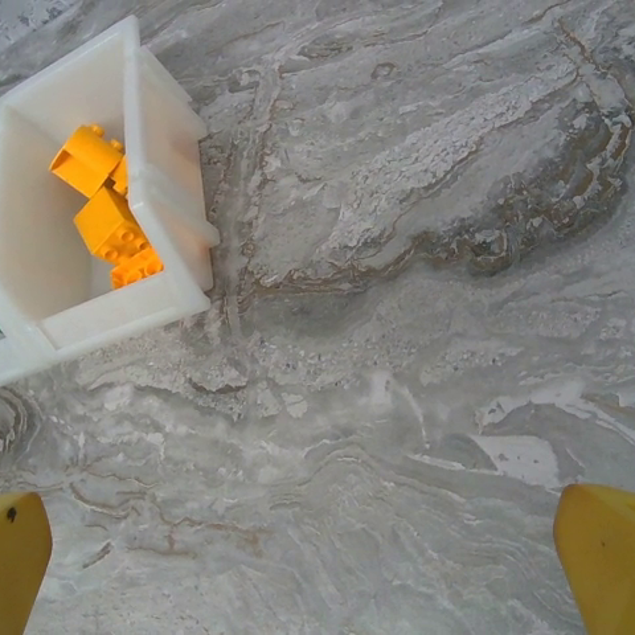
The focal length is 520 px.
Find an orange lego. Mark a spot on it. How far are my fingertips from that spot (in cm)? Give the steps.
Where the fingertips would meet: at (302, 513), depth ~ 9.3 cm
Orange lego: at (87, 162), depth ~ 33.5 cm
Ahead = object depth - fingertip depth = 33.5 - 9.3 = 24.2 cm
Right of the fingertips ~ -13.7 cm
Down from the fingertips ~ -13.7 cm
Straight-line distance = sqrt(ahead**2 + right**2 + down**2) = sqrt(24.2**2 + (-13.7)**2 + (-13.7)**2) = 31.0 cm
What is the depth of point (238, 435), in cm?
28.1
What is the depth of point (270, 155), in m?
0.333
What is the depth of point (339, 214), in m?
0.296
